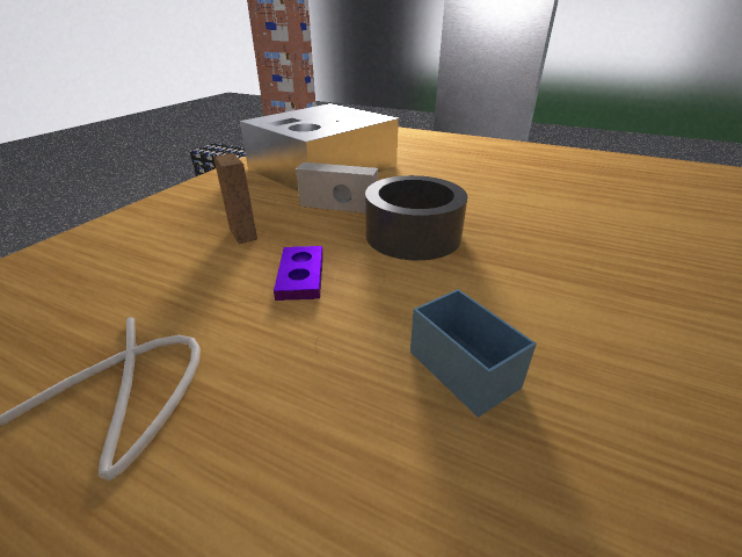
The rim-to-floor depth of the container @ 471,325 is 4 centimetres.
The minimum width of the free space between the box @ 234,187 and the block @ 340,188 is 7 centimetres.
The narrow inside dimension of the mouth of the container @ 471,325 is 4 centimetres.
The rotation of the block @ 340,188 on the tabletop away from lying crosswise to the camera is 14°.
